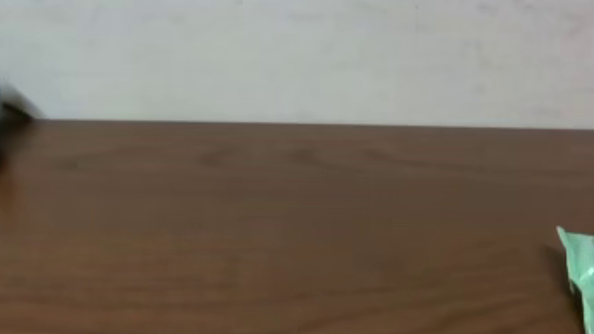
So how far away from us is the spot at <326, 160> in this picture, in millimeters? ~552mm
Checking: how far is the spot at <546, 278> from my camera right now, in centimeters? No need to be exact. ~41cm
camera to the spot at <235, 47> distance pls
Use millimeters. ~577mm
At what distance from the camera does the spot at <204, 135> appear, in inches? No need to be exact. ~23in
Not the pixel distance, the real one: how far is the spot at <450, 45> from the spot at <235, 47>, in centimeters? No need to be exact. ~22cm
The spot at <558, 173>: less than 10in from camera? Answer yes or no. no
